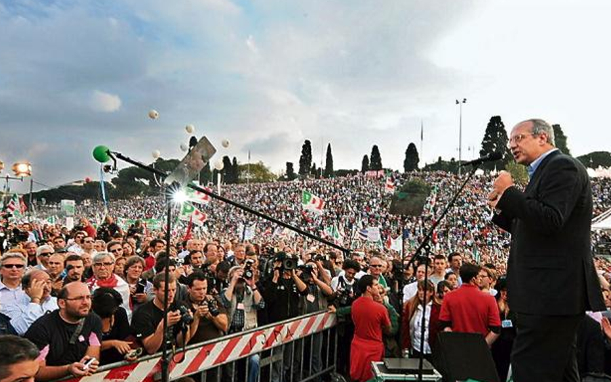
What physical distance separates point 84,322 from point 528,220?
3243 mm

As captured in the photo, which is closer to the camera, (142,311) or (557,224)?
(557,224)

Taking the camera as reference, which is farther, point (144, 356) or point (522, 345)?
point (144, 356)

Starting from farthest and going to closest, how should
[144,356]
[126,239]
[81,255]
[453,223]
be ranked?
[453,223]
[126,239]
[81,255]
[144,356]

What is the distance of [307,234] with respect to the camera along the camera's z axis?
4536 mm

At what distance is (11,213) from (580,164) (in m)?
23.8

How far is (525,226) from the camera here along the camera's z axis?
231 centimetres

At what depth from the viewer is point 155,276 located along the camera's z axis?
14.6ft

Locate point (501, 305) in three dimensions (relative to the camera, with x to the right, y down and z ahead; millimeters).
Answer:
(2542, 1485, 5716)

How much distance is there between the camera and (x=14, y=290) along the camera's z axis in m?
4.56

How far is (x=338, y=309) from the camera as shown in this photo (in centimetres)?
604

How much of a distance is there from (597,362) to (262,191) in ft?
190

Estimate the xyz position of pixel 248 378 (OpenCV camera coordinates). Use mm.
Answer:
(-607, 1998, 4703)

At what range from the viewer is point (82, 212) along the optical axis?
160 feet

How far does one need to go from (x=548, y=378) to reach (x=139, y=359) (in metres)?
2.72

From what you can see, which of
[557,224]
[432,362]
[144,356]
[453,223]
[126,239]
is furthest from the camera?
[453,223]

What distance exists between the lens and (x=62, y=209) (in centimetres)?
2474

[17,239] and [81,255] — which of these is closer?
[81,255]

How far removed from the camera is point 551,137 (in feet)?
8.11

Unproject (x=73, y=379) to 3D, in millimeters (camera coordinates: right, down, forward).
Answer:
(-1545, 1256, 2959)

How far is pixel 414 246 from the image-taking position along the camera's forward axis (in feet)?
80.8

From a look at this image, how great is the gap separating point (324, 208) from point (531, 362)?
4077cm

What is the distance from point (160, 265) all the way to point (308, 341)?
6.99 ft
